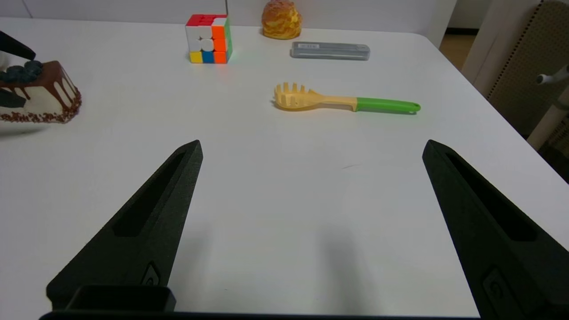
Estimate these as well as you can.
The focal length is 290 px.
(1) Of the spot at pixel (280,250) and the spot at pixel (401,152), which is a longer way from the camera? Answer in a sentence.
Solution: Comparing how far the spot at pixel (280,250) and the spot at pixel (401,152) are from the camera, the farther is the spot at pixel (401,152).
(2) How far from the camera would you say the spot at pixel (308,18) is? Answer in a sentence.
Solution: The camera's distance to the spot at pixel (308,18) comes out to 24.1 inches.
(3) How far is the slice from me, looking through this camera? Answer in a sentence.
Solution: Looking through the camera, the slice is about 12.6 inches away.
